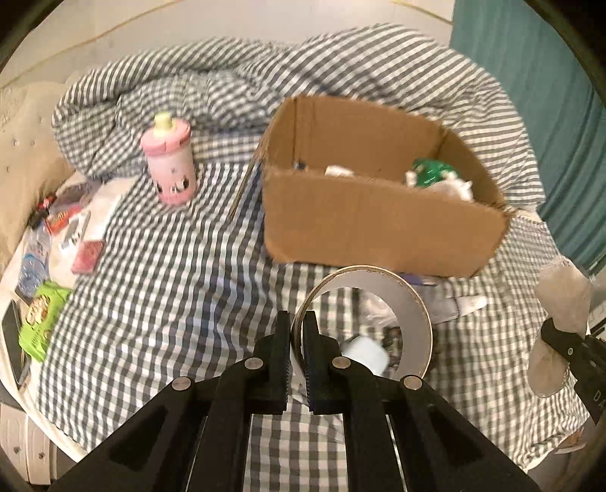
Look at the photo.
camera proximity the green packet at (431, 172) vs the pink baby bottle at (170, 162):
the green packet
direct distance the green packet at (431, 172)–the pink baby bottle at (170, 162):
37 cm
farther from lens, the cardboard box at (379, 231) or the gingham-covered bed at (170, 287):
the gingham-covered bed
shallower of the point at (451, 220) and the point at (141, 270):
the point at (451, 220)
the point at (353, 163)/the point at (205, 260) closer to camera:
the point at (205, 260)
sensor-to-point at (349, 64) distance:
26 cm
